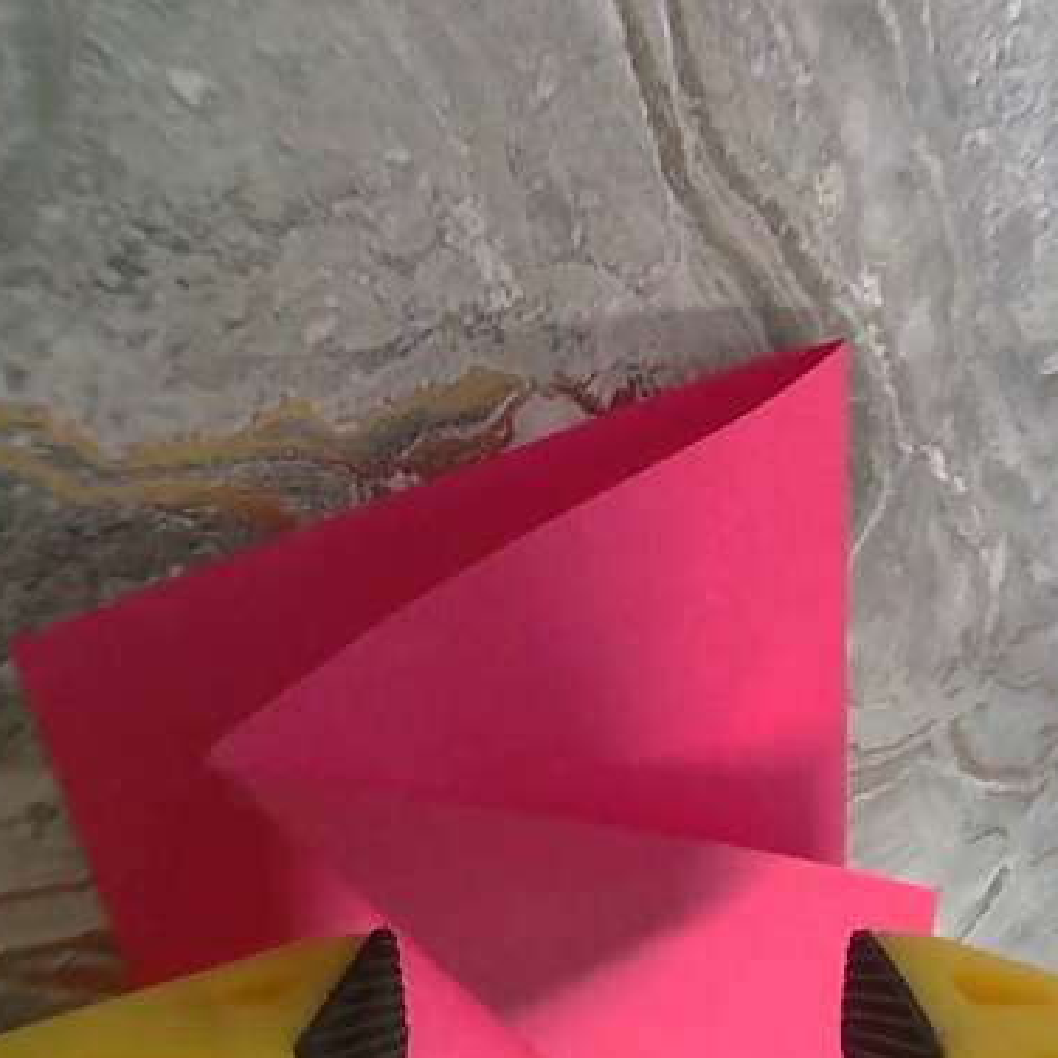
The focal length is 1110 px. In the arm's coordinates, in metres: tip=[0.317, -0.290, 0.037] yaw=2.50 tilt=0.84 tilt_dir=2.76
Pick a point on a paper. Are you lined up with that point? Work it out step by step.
Paper: at (510, 716)
Where the gripper would land if it went straight down: (491, 917)
Error right in the image ≈ 0.003 m
Error up in the image ≈ 0.019 m
Image right, in the arm's axes = (cos(yaw), sin(yaw)) = (cos(2.50), sin(2.50)) = (-0.801, 0.598)
Image up, in the arm's axes = (-sin(yaw), cos(yaw)) = (-0.598, -0.801)
Move = error right · image right + error up · image up = 0.003 · (-0.801, 0.598) + 0.019 · (-0.598, -0.801) = (-0.014, -0.013) m
New position = tip + move = (0.317, -0.290) + (-0.014, -0.013) = (0.303, -0.303) m
Length of the move = √((-0.014)² + (-0.013)²) = 0.019 m
Lined up (within 0.02 m)? 0.019 < 0.02, so yes
